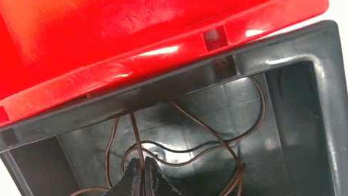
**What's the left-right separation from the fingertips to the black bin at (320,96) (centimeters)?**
5.8 cm to the right

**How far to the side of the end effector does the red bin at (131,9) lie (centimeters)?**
0.7 cm to the left

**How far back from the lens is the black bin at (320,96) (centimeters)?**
about 9.2 cm

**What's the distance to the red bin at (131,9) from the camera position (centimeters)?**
about 16.4 cm

